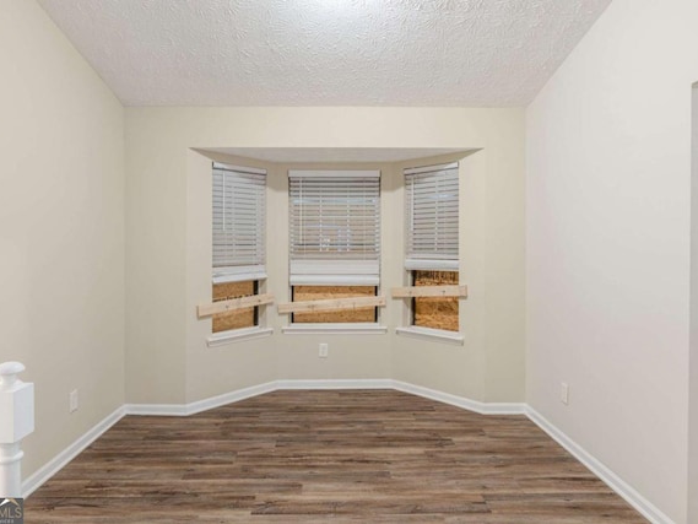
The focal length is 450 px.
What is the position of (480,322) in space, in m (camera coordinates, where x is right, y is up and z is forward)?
(1.07, -0.49, 3.72)

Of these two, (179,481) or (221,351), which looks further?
(221,351)

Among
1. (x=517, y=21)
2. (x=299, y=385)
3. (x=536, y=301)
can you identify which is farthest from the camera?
(x=299, y=385)

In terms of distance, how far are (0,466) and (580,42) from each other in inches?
135

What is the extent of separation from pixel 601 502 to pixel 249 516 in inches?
70.6

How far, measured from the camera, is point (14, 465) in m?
1.12

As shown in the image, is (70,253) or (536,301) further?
(536,301)

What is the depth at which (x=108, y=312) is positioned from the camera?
330 cm

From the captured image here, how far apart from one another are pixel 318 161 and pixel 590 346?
8.68 ft

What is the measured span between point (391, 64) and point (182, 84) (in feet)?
4.97

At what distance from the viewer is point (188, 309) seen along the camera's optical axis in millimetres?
3575

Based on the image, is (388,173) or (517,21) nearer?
(517,21)

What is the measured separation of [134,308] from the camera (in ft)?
11.7

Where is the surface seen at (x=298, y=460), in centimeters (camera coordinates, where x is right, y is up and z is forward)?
(-31, -122, 278)

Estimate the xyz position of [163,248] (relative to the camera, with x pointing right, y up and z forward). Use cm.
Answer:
(-147, 11, 355)

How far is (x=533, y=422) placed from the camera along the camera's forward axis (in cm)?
346

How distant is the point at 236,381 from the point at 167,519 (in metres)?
1.78

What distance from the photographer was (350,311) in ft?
14.6

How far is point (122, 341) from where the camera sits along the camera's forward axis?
3519 millimetres

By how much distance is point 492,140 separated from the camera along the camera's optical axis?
3.66 m

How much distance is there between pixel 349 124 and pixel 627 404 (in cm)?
265

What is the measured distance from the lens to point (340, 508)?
227 centimetres

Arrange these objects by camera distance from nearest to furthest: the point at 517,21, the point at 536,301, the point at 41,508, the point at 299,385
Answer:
the point at 41,508
the point at 517,21
the point at 536,301
the point at 299,385
